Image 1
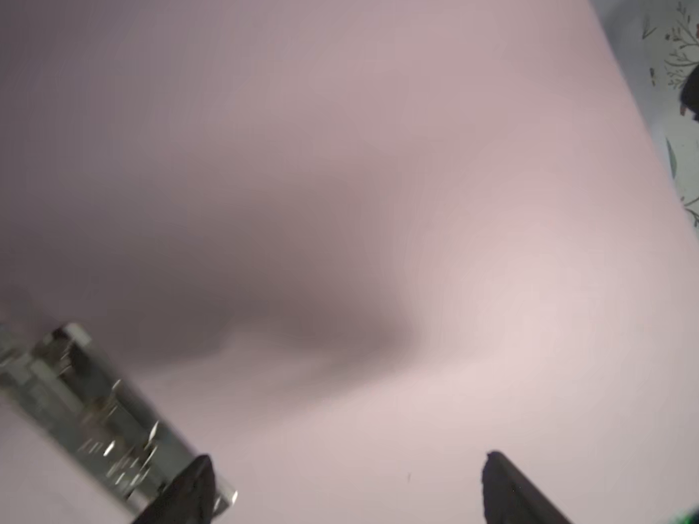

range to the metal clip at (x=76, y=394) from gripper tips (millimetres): 122
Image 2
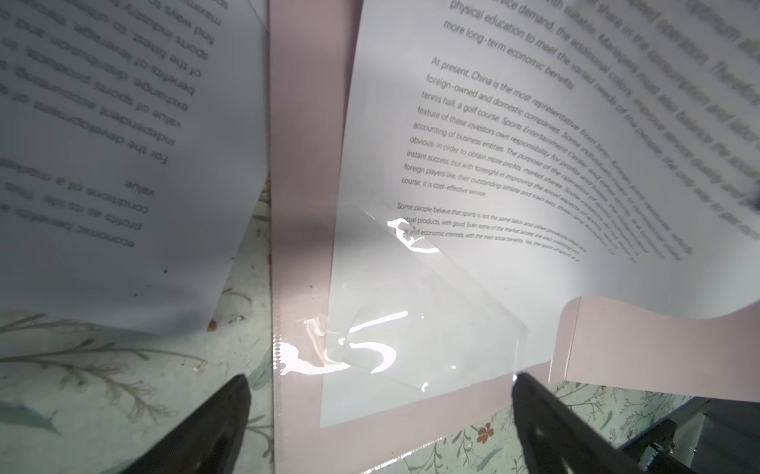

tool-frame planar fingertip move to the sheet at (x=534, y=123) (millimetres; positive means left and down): -88, -74
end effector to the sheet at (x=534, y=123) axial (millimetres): 95
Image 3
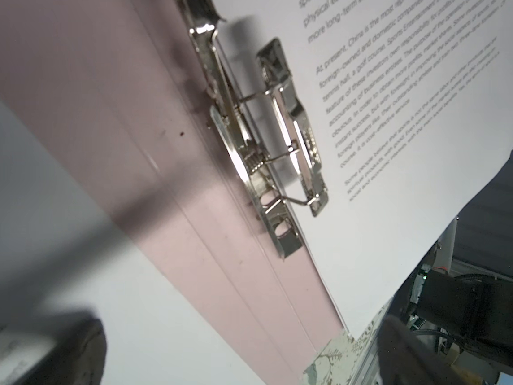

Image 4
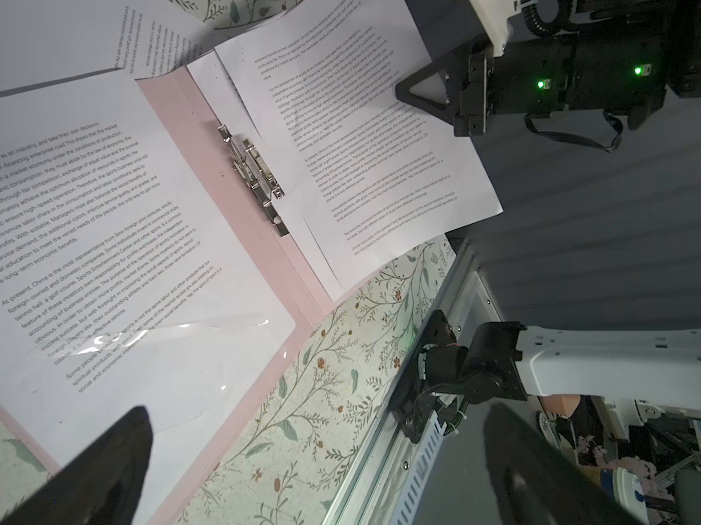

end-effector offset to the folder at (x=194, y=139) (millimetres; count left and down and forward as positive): 123, -10, 296
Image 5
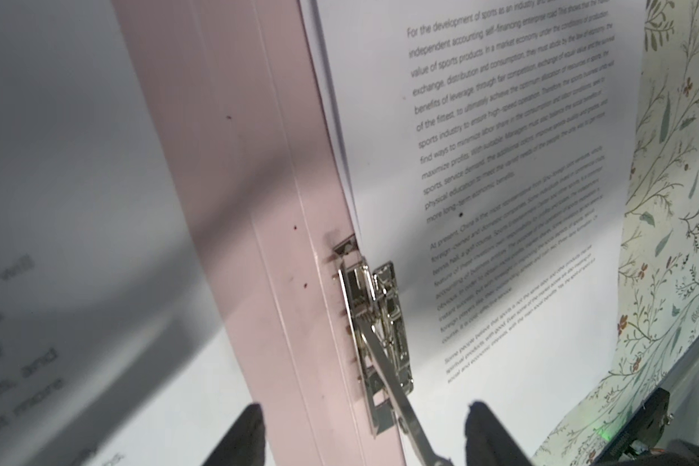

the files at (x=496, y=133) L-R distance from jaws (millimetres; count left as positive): -64
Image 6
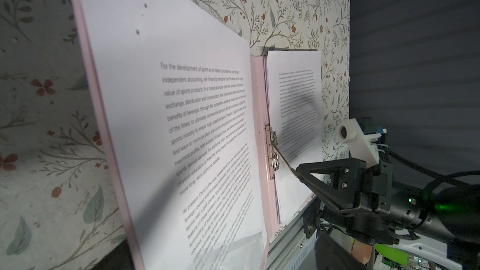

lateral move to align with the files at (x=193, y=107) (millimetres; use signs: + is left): 23
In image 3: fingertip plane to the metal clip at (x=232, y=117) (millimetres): 39
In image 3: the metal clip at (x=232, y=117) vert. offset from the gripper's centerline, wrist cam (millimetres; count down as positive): -54
